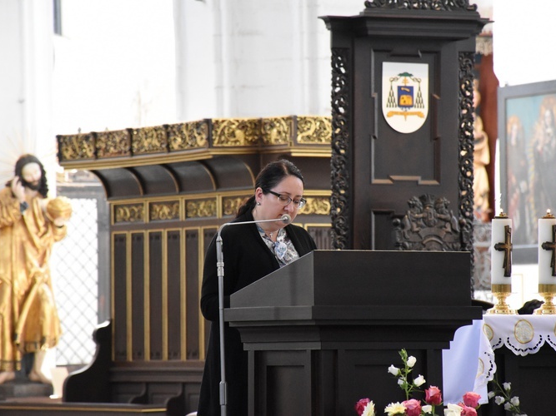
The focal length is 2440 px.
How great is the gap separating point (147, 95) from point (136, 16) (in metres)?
1.01

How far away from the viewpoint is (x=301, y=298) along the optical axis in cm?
750

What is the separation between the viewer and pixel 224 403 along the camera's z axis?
8.21 metres

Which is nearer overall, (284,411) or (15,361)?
(284,411)

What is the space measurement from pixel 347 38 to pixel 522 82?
34.3ft

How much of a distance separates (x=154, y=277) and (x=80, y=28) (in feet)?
36.6

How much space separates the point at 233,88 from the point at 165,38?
34.0 feet

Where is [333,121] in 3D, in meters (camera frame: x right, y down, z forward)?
(0.29, -0.45, 12.62)

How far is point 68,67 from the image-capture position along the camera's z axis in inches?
1183

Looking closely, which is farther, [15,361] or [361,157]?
[15,361]

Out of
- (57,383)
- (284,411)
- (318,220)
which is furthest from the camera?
(57,383)

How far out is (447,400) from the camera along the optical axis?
10.5 m

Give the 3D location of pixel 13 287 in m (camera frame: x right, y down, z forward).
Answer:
(-2.43, 0.73, 22.37)

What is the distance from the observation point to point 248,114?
66.8 feet

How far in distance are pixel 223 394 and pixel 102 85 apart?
73.9ft

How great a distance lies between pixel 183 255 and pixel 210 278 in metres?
10.4

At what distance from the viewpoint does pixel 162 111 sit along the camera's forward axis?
3052 centimetres

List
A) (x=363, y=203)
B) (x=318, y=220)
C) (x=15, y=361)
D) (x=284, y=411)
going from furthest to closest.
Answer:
(x=15, y=361)
(x=318, y=220)
(x=363, y=203)
(x=284, y=411)

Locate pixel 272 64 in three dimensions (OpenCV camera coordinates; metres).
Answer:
(-0.05, -1.21, 20.53)

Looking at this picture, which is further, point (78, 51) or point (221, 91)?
point (78, 51)

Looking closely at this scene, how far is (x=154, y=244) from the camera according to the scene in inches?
779

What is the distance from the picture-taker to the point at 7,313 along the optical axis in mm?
22339

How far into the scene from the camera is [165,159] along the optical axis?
1897 centimetres
